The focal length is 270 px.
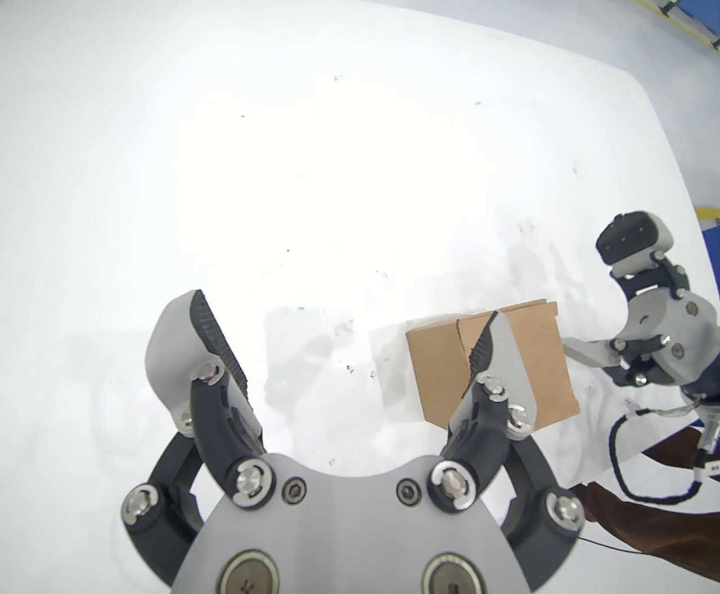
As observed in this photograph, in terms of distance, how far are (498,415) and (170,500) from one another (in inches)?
3.64

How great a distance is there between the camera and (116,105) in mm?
221

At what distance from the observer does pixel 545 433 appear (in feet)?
0.865

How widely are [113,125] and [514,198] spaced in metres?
0.411

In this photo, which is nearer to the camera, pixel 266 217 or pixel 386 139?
pixel 266 217

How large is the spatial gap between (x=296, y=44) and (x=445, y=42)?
0.645ft

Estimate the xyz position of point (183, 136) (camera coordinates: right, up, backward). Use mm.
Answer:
(-148, 148, -231)

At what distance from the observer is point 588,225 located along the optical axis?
32.9cm

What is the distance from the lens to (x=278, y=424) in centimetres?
21.1

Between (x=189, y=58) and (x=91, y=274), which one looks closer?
(x=91, y=274)

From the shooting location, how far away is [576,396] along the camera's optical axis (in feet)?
0.916

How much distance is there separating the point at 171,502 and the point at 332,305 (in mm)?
180

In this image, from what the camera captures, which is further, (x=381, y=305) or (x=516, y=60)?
(x=516, y=60)

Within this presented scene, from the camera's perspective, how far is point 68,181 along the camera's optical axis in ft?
0.668

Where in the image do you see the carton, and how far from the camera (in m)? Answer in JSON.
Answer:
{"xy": [438, 364], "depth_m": 0.199}

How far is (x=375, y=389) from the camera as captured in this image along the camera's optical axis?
233mm

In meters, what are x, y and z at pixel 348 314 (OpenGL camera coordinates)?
(-0.001, -0.010, -0.239)

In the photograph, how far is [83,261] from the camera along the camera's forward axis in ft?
0.651
